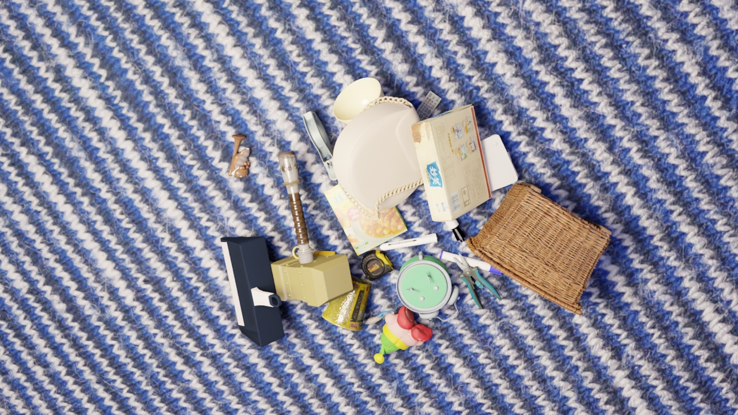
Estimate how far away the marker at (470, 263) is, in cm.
120.1
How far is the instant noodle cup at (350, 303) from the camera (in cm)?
122.1
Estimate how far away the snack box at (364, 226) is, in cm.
121.1
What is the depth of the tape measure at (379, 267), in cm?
122.4
